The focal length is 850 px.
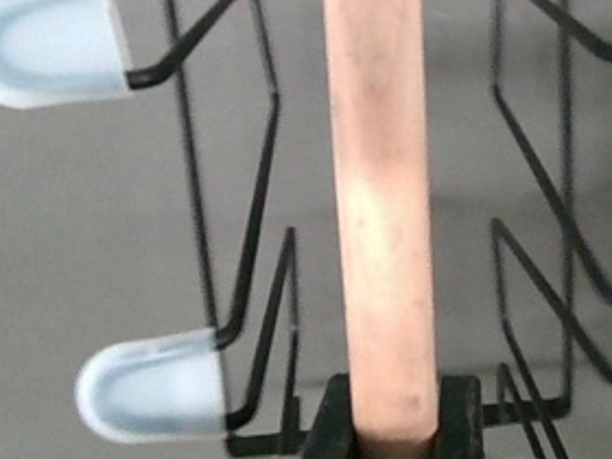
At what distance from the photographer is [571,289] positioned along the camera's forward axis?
37.4cm

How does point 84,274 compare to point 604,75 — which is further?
point 84,274

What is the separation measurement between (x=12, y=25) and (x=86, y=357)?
1.017 feet

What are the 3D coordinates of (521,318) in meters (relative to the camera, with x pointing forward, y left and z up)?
(0.386, -0.099, -0.041)

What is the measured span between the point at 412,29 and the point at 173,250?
298 mm

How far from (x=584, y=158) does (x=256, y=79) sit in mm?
147

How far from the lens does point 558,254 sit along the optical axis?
37.2cm

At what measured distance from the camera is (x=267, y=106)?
374 mm

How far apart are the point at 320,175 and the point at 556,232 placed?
10.8 centimetres

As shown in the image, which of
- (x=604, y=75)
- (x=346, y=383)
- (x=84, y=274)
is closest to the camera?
(x=346, y=383)

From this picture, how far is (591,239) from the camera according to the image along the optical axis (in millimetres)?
368

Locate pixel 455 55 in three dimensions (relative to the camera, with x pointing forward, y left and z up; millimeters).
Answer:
(351, -63, 74)

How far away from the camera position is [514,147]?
0.360 metres

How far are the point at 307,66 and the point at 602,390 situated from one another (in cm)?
20.4

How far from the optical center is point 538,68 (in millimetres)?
346

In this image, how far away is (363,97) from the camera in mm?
122

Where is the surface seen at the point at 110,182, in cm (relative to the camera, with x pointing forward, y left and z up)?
(39.9, 8.6, 2.2)

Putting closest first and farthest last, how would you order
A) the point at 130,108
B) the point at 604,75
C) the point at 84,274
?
the point at 604,75, the point at 130,108, the point at 84,274

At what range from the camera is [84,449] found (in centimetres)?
45.1

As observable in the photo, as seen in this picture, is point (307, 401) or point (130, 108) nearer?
point (130, 108)

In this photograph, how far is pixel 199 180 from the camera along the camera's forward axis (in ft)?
1.284

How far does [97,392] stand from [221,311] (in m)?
0.252

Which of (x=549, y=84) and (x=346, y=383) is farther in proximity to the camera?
(x=549, y=84)
